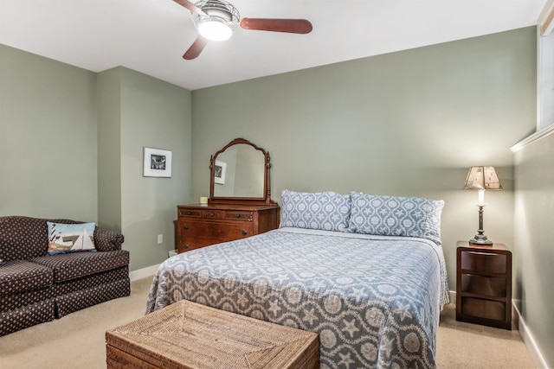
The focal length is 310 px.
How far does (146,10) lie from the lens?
2.48 metres

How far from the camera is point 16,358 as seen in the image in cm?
205

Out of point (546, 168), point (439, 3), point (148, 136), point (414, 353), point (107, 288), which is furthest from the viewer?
point (148, 136)

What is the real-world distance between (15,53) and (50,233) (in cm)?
189

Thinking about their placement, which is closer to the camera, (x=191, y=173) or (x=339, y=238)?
(x=339, y=238)

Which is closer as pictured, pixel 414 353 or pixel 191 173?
pixel 414 353

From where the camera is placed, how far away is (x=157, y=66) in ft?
12.3

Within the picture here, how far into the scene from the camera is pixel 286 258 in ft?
6.45

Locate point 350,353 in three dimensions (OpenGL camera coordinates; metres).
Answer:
(0.31, -0.71, -1.32)

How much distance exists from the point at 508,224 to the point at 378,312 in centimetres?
231

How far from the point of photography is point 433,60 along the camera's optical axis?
3.14m

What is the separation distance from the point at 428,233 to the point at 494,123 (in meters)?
1.24

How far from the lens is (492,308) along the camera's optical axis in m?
2.53

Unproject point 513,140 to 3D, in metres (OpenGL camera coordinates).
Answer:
(2.14, 0.40, -2.82)

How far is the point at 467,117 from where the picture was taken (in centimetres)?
299

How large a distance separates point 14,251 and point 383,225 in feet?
11.2

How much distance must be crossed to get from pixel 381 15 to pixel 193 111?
302 centimetres

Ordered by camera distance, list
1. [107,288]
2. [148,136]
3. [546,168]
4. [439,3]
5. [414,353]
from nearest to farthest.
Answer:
[414,353] < [546,168] < [439,3] < [107,288] < [148,136]

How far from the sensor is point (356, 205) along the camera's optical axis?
3.04 metres

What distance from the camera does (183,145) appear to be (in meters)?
4.59

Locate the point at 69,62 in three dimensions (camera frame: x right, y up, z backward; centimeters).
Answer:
(-239, 141, -361)

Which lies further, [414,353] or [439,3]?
[439,3]

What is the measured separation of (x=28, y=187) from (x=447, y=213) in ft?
14.1
